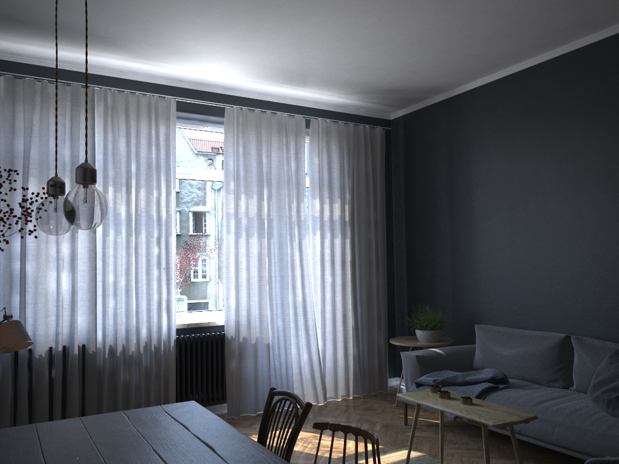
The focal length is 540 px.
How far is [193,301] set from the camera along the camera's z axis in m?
5.00

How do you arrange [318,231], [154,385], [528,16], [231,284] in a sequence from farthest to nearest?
1. [318,231]
2. [231,284]
3. [154,385]
4. [528,16]

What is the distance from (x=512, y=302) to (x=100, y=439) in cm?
367

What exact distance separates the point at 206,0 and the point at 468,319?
11.5ft

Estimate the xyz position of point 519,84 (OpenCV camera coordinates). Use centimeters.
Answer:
(178, -133, 455)

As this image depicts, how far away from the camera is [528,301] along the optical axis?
4.46m

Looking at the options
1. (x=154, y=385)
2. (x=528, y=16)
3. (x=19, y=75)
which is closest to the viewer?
(x=528, y=16)

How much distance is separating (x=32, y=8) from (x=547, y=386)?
4362 mm

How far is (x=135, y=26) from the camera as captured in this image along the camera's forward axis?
12.2 ft

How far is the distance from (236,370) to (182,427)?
276cm

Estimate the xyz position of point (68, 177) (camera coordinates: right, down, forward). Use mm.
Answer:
(-1883, -495, 4191)

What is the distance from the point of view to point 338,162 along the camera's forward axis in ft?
17.8

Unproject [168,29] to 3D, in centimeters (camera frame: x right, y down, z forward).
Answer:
(-99, -148, 377)

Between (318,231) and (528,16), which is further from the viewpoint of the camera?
(318,231)

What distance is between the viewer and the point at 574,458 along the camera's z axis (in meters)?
3.60

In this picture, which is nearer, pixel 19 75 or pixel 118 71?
pixel 19 75

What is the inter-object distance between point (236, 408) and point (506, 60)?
376cm

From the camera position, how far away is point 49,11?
11.4ft

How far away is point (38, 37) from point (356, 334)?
3.74 metres

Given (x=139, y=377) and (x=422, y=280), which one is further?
(x=422, y=280)

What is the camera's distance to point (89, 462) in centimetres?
167

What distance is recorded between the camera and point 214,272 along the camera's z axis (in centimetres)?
512

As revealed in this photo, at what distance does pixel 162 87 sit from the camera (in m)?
4.73
